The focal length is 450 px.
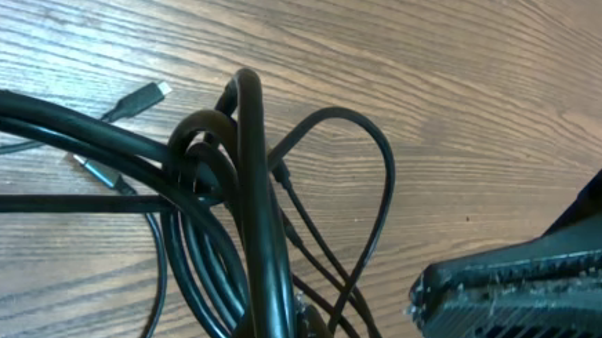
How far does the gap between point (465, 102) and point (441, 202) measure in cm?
10.8

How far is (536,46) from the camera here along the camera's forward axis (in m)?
0.552

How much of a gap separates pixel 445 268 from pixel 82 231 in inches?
8.11

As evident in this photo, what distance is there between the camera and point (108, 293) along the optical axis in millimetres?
260

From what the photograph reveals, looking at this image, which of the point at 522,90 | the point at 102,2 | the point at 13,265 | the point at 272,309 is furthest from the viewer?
the point at 522,90

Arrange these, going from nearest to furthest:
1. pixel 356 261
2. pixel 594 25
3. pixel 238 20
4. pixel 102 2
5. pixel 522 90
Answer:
pixel 102 2 < pixel 238 20 < pixel 356 261 < pixel 522 90 < pixel 594 25

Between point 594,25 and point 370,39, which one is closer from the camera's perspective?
point 370,39

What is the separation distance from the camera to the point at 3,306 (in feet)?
0.750

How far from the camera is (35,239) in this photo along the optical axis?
23.6cm

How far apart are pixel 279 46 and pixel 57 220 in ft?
0.615

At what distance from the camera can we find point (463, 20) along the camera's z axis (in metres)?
0.460

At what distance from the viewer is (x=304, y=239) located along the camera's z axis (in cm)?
34.6

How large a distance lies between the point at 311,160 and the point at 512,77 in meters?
0.310

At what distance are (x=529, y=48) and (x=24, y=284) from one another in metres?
0.561

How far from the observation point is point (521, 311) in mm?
120

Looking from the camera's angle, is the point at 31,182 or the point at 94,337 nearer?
the point at 31,182

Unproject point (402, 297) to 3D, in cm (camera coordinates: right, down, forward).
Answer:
(9.3, 11.8, 41.5)

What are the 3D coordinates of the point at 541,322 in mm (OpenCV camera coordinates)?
(65, 41, 122)

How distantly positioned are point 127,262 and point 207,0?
175 millimetres

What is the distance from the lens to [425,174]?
0.431 m

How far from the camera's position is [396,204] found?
0.406 metres

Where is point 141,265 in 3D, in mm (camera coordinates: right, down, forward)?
(-98, 59, 271)

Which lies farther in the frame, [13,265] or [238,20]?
[238,20]
